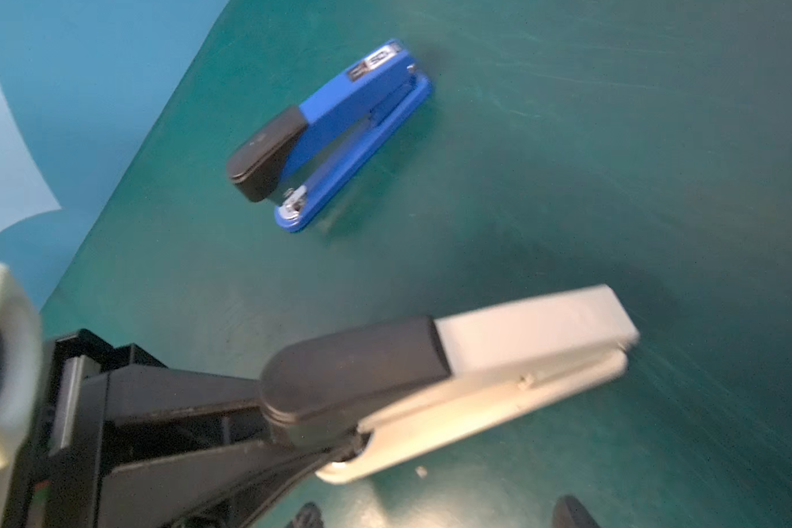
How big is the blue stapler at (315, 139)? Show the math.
Physical size ≈ 13.9 cm
Endpoints: (258, 201), (403, 47)
Apparent size = √((403 - 258)² + (201 - 47)²) = 212 px
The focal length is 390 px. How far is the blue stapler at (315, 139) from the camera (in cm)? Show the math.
Distance = focal length × physical size / apparent size = 390 × 13.9 / 212 = 25.6 cm
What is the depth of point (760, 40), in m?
0.193
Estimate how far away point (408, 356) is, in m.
0.127
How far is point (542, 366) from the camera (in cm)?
14.5
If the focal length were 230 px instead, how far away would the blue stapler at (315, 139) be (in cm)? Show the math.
Distance = focal length × physical size / apparent size = 230 × 13.9 / 212 = 15.1 cm
